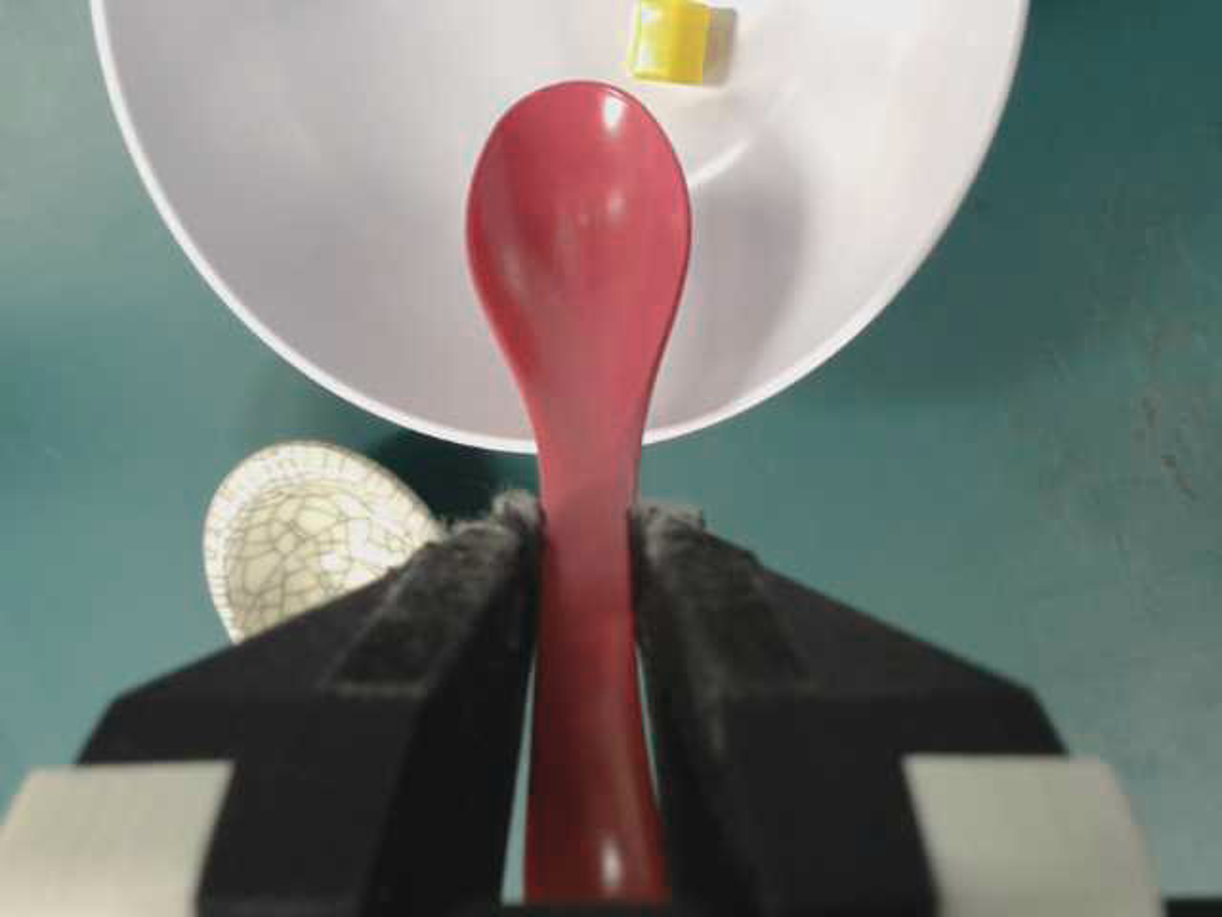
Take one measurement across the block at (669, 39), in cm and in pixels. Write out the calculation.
True size ≈ 1.4 cm
Opposite edges: (633, 35), (706, 45)
Size in pixels = √((706 - 633)² + (45 - 35)²) = 74 px
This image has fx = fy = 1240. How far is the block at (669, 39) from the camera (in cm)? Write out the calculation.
Depth = focal length · true size / size in pixels = 1240 · 1.4 / 74 = 23.5 cm
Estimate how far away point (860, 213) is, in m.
0.208
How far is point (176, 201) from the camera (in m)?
0.220
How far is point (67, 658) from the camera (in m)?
0.350
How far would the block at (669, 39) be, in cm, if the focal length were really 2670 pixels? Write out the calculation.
Depth = focal length · true size / size in pixels = 2670 · 1.4 / 74 = 50.5 cm
